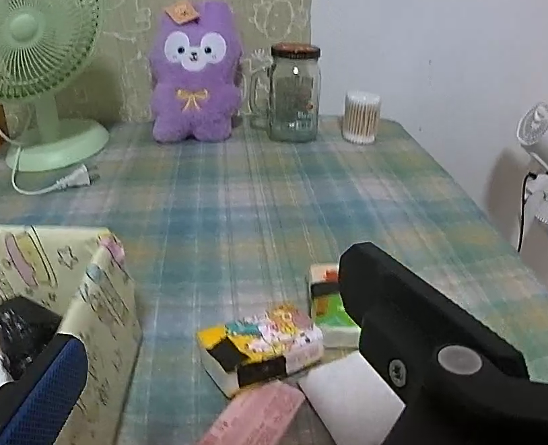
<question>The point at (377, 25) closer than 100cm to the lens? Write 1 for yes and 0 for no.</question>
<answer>1</answer>
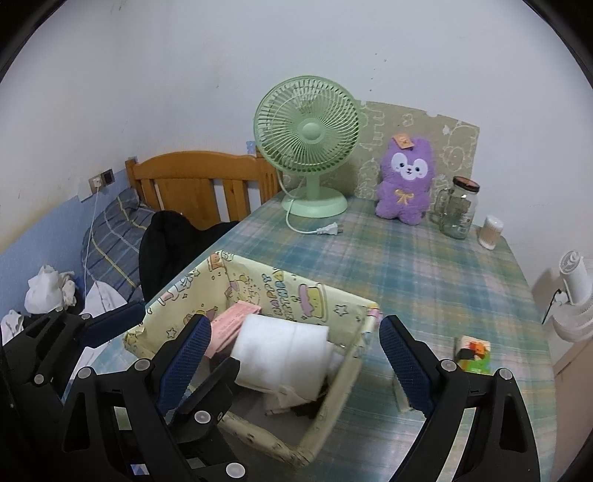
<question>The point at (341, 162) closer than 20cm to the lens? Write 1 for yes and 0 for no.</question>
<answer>0</answer>
